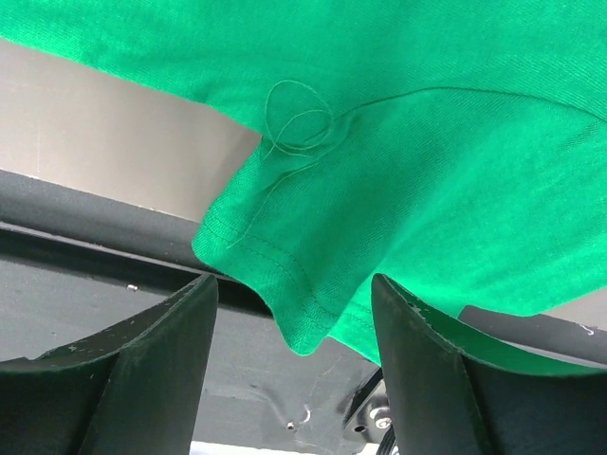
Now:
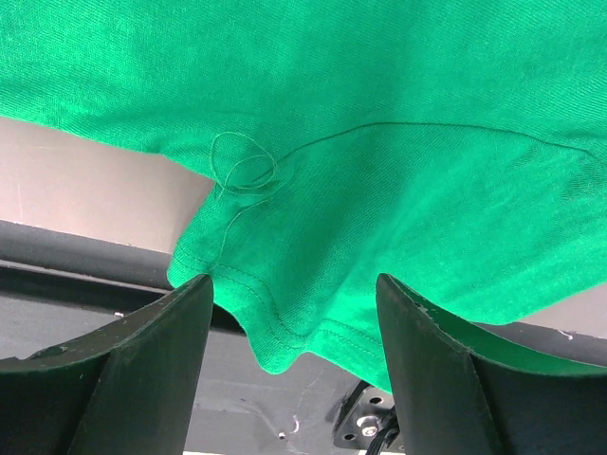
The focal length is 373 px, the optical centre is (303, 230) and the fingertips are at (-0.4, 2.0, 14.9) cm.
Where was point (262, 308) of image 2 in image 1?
[292, 286]
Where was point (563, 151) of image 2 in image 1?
out of view
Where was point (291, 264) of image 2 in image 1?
[329, 238]
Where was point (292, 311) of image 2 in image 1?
[329, 287]
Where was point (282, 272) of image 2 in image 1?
[317, 247]
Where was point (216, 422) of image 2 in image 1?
[223, 409]
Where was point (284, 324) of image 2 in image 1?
[318, 301]
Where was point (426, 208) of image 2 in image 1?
[473, 185]
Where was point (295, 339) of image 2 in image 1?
[328, 318]
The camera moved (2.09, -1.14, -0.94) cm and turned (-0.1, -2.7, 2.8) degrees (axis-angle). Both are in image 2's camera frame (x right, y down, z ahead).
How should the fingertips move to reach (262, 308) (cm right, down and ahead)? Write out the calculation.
Same point in image 1: (292, 286)
Lens distortion: small
Without the rotation = (292, 286) rotated by (0.1, 2.7, -2.8) degrees = (312, 285)
Shift in x = 312 - 262 = 50 px
Pixels from centre = 312 - 303 = 9 px
Depth = (focal length * move right - pixels from centre * move ahead) / shift = (373 * 2.09 - 9 * (-0.94)) / 50 = (779.57 - (-8.46)) / 50 = 788.03 / 50 = 15.8 cm
Right of the camera = (x - centre x) * depth / focal length = (262 - 303) * 15.8 / 373 = -1.7 cm
Down from the camera = (y - centre y) * depth / focal length = (308 - 230) * 15.8 / 373 = 3.3 cm
Offset = (right, down, depth) - fingertips = (-1.7, 3.3, 15.8) - (-0.4, 2.0, 14.9) = (-1.3, 1.3, 0.9) cm
Would closing now pinch that exact spot? maybe
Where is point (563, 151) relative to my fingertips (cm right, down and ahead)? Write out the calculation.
Same point in image 1: out of view, so can't triangulate
Estimated depth: about 13.0 cm
Right of the camera = (x - centre x) * depth / focal length = (563 - 303) * 13.0 / 373 = 9.1 cm
Down from the camera = (y - centre y) * depth / focal length = (151 - 230) * 13.0 / 373 = -2.8 cm
Offset = (right, down, depth) - fingertips = (9.1, -2.8, 13.0) - (-0.4, 2.0, 14.9) = (9.5, -4.8, -1.9) cm
Would closing now pinch that exact spot? no
